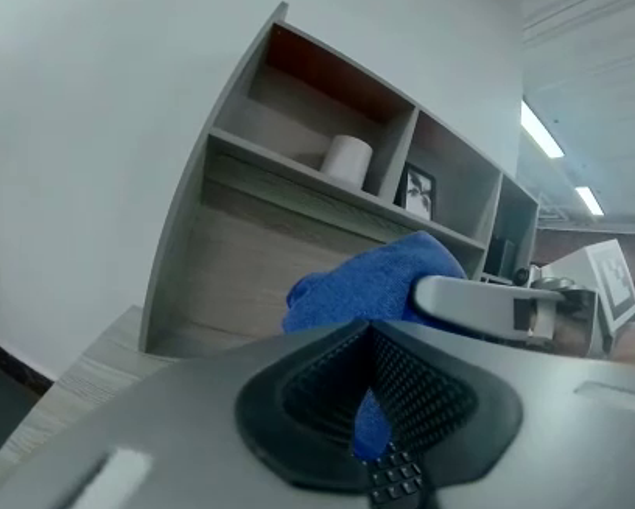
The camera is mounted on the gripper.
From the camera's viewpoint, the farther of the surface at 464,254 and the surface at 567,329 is the surface at 464,254.
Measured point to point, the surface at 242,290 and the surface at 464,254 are 21 inches apart.
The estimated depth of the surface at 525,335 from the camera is 4 inches.
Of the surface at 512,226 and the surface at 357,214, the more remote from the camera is the surface at 512,226.
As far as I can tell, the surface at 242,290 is 19 inches from the camera.
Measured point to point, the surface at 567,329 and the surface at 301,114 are 21 inches apart.
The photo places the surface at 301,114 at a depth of 17 inches.
